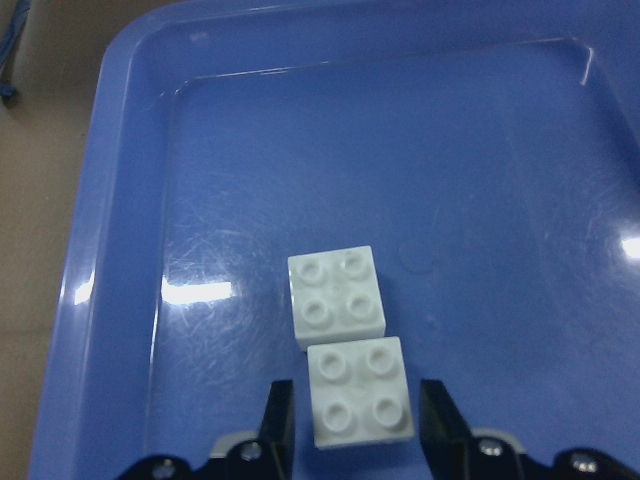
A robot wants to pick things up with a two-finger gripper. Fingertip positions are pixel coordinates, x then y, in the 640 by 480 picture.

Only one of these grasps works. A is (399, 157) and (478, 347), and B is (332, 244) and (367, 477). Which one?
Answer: B

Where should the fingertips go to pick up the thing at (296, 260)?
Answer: [[271, 364], [420, 331]]

